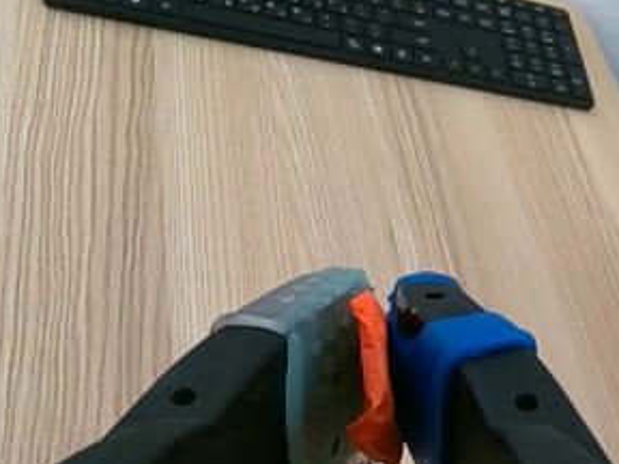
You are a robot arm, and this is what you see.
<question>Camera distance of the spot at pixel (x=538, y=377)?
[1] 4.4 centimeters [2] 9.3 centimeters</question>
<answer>2</answer>
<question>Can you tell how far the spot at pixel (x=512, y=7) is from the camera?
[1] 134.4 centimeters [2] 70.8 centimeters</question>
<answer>2</answer>
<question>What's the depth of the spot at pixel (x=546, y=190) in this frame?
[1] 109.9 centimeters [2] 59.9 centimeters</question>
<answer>2</answer>
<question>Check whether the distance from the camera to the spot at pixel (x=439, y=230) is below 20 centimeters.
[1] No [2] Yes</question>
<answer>1</answer>
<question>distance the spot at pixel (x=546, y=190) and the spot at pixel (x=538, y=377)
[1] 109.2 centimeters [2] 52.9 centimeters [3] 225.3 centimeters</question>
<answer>2</answer>
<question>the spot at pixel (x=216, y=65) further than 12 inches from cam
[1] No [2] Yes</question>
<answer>2</answer>
